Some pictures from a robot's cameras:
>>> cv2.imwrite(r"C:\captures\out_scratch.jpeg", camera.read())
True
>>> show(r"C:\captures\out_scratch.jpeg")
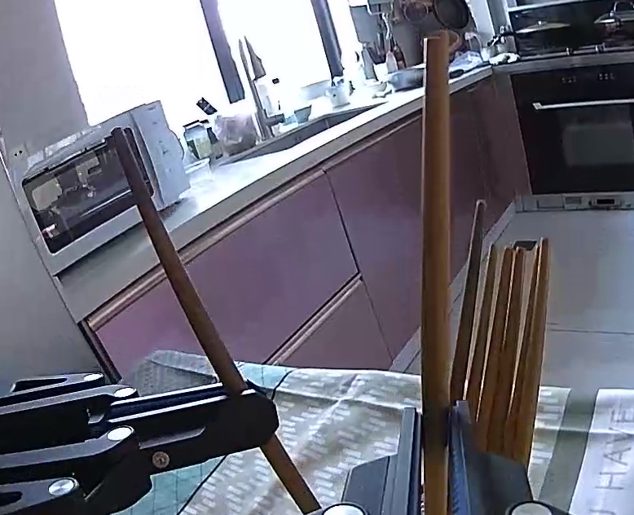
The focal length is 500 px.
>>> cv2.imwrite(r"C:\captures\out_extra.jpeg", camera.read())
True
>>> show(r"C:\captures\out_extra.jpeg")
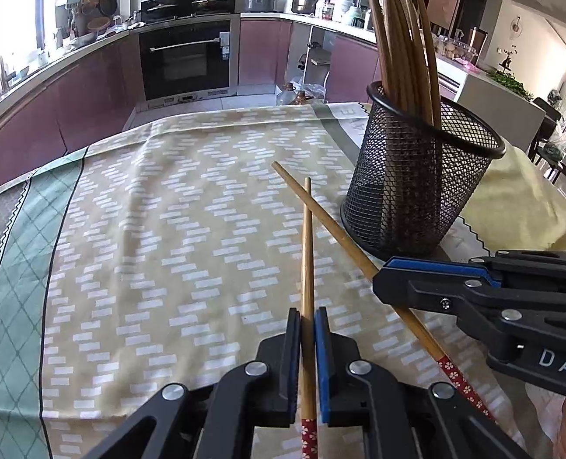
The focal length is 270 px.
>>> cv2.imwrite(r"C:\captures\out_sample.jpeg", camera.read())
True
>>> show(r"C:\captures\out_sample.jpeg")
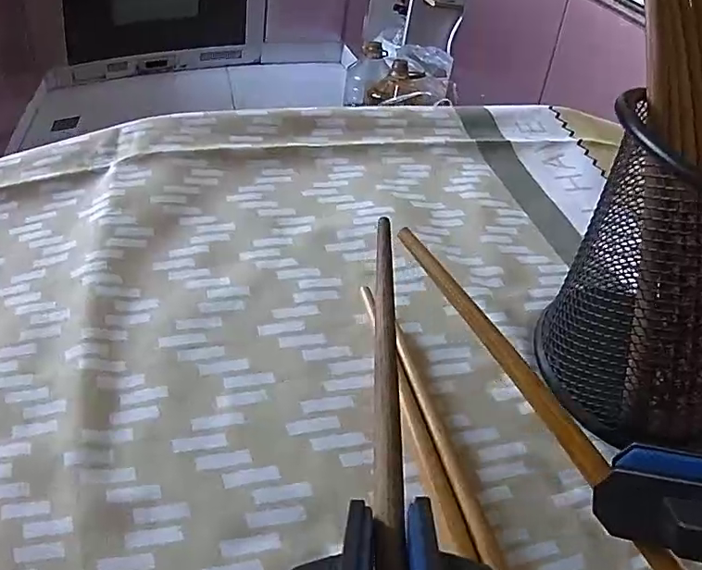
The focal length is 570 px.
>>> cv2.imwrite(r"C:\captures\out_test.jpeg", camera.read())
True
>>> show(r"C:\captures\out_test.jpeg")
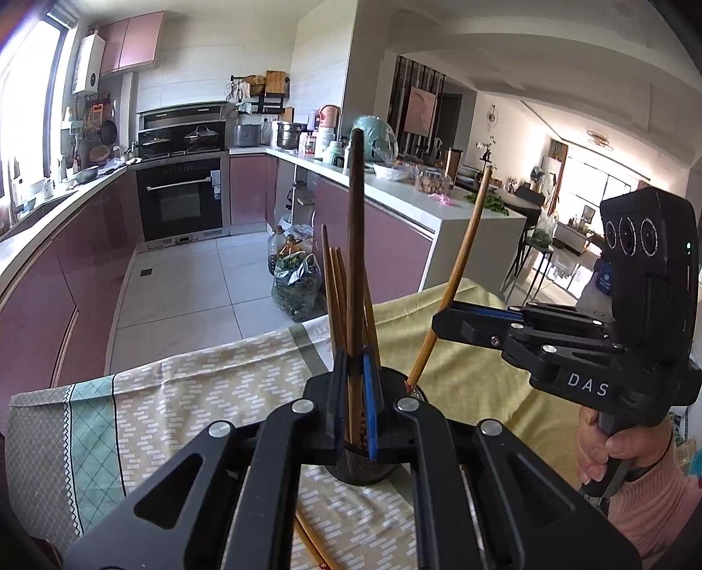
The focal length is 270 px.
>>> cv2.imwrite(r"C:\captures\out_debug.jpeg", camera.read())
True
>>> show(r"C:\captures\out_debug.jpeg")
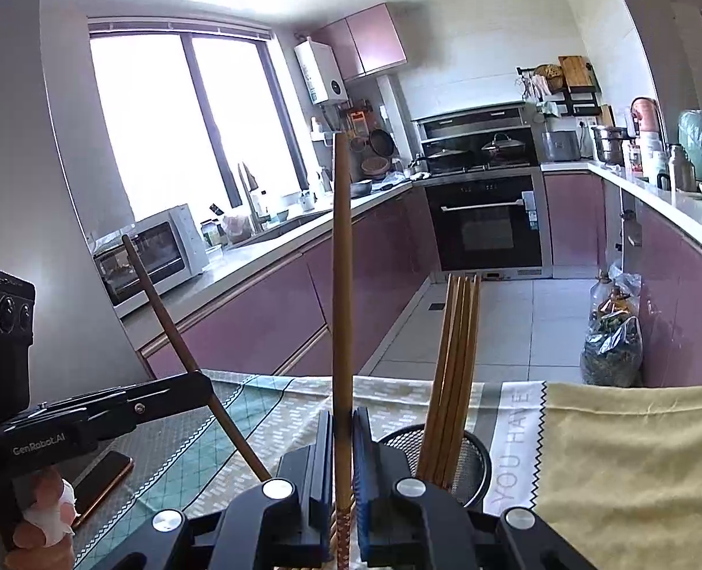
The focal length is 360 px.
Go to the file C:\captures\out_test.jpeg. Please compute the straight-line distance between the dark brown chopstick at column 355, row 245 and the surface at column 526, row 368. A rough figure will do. 0.09 m
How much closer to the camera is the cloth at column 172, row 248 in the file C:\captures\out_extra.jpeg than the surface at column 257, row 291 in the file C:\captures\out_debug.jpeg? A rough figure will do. 0.93 m
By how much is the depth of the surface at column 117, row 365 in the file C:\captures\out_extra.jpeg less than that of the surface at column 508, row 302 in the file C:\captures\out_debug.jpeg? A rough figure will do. 1.95 m
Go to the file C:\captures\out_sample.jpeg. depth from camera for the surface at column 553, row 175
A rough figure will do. 0.30 m
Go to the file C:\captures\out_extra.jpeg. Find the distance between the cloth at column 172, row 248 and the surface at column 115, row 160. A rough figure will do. 0.14 m
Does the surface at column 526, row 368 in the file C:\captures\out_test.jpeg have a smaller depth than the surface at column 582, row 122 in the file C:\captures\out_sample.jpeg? yes
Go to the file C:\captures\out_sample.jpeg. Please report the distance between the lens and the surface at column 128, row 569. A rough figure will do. 0.13 m
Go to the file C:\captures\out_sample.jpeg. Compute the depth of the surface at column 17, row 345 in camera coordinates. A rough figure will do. 0.18 m
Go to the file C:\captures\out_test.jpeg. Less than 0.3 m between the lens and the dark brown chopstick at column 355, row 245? yes
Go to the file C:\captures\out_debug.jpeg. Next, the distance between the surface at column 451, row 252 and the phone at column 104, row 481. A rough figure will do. 2.42 m
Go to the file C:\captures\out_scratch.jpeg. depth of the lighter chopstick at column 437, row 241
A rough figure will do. 0.11 m
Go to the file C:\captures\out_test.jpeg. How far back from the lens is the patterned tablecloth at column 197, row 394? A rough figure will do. 0.26 m
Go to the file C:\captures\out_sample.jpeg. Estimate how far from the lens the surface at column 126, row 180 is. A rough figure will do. 0.25 m
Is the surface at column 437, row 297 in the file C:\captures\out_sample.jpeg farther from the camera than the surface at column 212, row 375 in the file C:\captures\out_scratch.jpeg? no
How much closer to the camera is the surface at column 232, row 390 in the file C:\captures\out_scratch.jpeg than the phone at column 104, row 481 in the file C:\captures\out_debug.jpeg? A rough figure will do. 0.20 m
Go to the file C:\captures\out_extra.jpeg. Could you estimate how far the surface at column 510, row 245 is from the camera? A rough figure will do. 0.19 m
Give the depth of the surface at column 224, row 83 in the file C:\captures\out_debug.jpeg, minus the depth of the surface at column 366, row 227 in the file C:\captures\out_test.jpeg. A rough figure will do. 0.89 m
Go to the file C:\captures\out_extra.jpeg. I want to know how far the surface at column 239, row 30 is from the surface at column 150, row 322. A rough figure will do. 2.32 m
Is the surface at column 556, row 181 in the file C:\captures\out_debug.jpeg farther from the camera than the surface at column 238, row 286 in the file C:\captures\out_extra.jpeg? yes
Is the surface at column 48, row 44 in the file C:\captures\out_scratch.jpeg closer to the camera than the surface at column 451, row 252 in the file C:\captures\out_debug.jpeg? yes
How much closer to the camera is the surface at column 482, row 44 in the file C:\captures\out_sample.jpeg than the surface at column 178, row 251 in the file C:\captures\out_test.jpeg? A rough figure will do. 0.69 m
